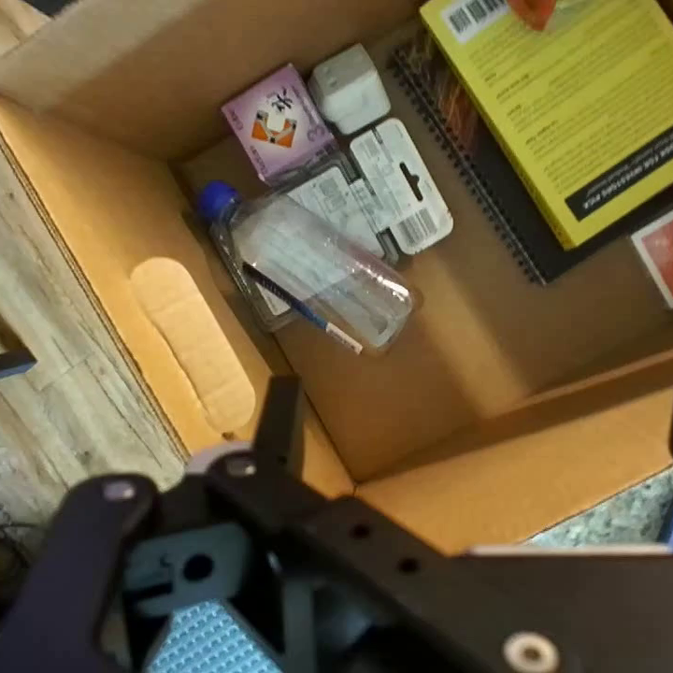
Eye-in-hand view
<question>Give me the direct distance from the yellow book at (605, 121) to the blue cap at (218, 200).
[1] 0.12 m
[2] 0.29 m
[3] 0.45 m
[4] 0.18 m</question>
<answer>[2] 0.29 m</answer>
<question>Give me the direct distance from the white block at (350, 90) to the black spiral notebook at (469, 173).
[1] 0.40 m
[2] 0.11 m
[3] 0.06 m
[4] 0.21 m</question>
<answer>[2] 0.11 m</answer>
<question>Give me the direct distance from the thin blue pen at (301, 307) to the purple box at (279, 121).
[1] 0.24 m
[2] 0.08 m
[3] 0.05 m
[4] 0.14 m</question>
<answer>[4] 0.14 m</answer>
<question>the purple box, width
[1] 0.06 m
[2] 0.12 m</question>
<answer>[1] 0.06 m</answer>
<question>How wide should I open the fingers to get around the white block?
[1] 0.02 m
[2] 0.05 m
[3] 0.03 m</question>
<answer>[2] 0.05 m</answer>
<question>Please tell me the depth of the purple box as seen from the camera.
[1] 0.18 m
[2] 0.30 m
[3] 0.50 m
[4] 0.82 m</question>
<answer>[3] 0.50 m</answer>
